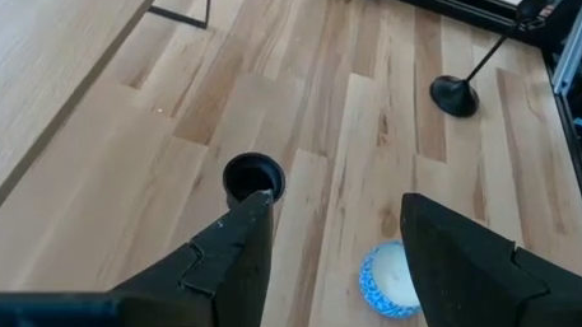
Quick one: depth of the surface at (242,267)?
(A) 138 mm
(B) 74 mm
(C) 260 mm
B
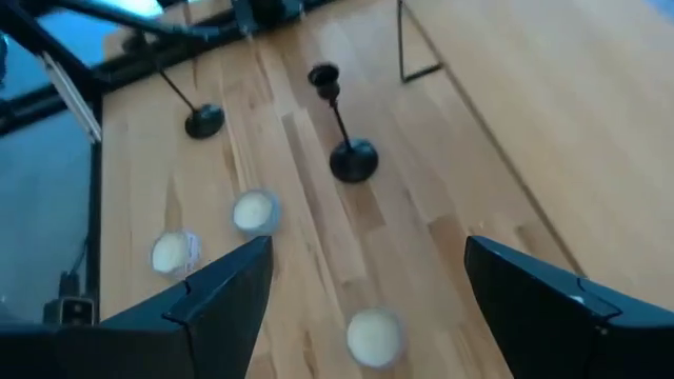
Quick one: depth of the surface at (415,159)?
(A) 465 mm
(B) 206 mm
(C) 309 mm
A
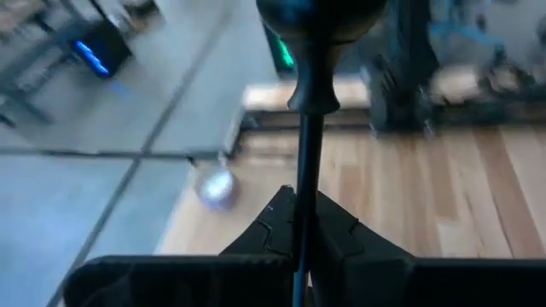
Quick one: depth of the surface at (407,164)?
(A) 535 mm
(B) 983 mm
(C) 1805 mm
A
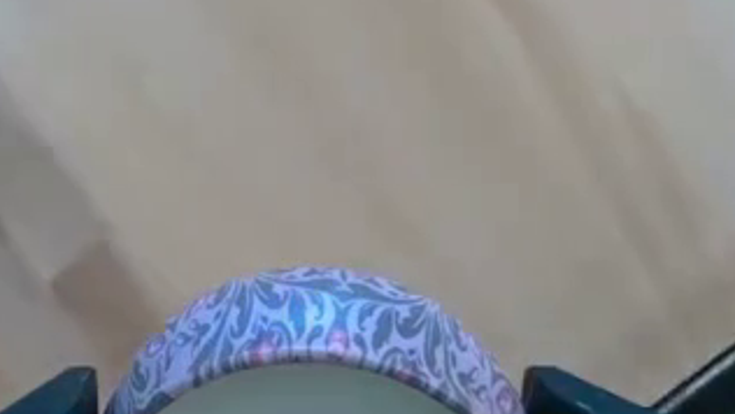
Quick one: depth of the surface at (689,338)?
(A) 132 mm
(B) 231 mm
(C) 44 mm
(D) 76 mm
B
